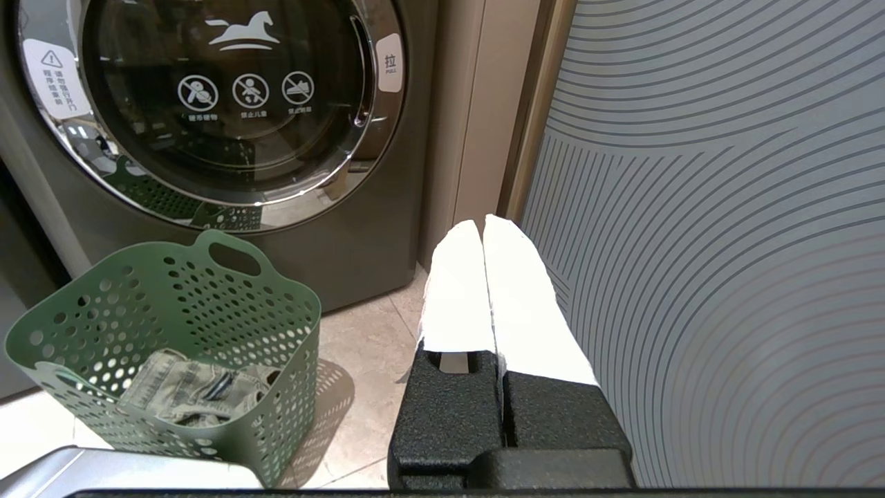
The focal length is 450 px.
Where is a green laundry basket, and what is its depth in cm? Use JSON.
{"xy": [157, 299], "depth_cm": 83.8}
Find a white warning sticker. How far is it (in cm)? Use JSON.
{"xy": [50, 61], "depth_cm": 57.9}
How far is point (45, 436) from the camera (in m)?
0.819
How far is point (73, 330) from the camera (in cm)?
71.4
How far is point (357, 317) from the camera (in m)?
1.110
